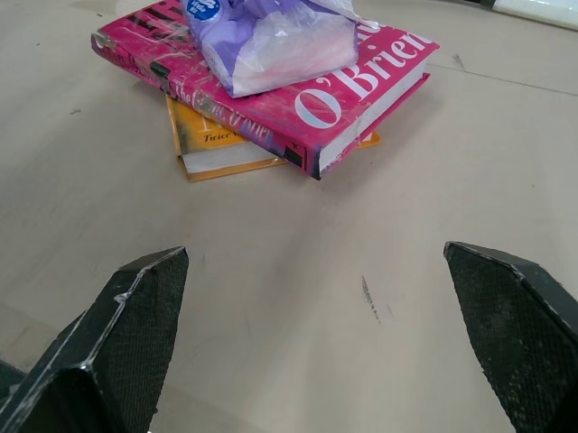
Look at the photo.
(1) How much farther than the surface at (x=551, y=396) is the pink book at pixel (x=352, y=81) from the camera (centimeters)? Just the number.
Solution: 18
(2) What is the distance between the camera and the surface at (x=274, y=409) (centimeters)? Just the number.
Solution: 16
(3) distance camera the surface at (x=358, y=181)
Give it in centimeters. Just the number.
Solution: 25
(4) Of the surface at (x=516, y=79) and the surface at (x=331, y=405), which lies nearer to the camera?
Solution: surface at (x=331, y=405)
